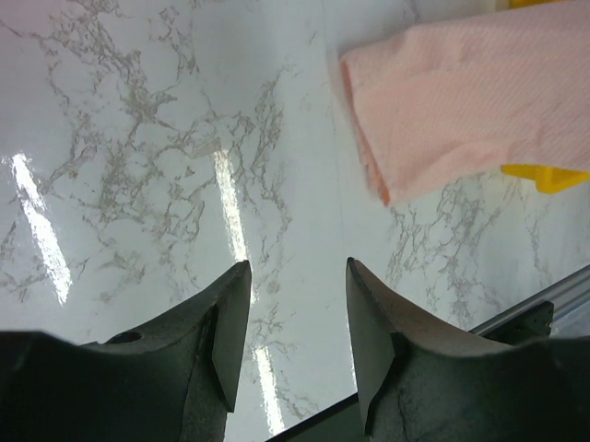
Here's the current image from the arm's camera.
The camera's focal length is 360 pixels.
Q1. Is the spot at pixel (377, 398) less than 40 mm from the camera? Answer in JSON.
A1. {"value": false}

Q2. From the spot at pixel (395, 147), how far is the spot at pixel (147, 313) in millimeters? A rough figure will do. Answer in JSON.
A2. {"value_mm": 257}

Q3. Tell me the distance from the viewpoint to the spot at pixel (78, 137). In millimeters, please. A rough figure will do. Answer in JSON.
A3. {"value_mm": 229}

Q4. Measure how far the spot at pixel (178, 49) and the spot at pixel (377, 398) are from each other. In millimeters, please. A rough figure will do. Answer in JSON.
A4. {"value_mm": 245}

